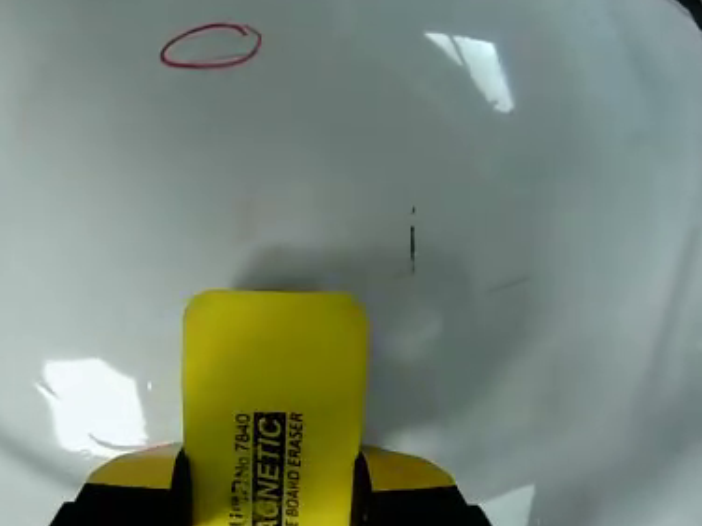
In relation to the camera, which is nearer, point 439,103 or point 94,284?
point 94,284

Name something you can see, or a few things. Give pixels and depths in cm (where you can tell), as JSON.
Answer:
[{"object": "eraser", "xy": [277, 403], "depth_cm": 8.7}, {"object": "short dark stroke", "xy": [411, 241], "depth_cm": 14.4}, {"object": "red ring", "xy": [208, 47]}]

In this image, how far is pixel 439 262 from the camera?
14.6 cm

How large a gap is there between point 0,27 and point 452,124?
0.733 ft

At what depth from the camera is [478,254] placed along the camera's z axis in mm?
149

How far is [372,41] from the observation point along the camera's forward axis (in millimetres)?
147

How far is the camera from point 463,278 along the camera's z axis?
0.147m

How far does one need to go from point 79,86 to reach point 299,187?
102 millimetres

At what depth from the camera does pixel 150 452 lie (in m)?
0.078

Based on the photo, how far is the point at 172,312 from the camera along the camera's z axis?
12.4 cm

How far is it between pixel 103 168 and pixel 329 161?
0.084 m

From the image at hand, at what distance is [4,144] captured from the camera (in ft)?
0.366

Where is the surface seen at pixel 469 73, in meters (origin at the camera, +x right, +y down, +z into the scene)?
(0.056, -0.083, 0.156)

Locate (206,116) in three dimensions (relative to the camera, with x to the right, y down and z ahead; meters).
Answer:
(-0.051, -0.055, 0.131)

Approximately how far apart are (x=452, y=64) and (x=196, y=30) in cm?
10.9

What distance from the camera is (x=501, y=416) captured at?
0.148 metres

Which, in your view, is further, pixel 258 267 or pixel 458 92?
pixel 458 92
